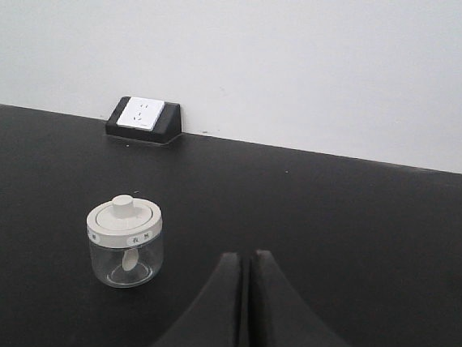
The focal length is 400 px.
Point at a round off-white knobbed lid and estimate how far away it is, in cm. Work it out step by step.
Position in the image: (126, 222)
Edge pixels: (87, 221), (161, 221)
Size in the image = 161 - 87 = 74 px
Actual size ≈ 7.8 cm
Distance from the camera = focal length * actual size / size in the image = 400 * 7.8 / 74 = 42.2 cm
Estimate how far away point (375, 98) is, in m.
0.790
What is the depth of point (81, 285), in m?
0.457
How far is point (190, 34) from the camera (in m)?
0.842
